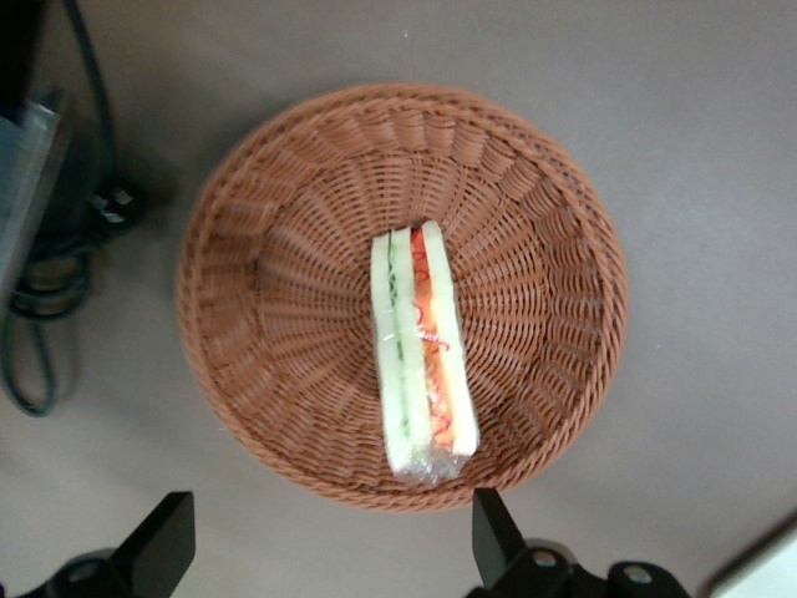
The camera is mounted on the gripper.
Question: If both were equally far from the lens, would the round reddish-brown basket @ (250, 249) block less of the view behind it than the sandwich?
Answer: no

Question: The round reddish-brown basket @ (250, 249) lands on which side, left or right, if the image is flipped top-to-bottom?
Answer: left

